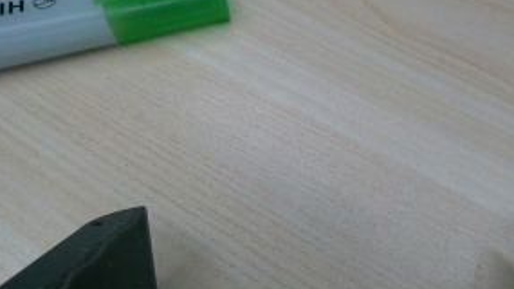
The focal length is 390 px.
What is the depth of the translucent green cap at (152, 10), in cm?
12.4
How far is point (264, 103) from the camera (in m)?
0.125
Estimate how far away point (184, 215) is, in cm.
10.8
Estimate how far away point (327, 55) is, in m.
0.134
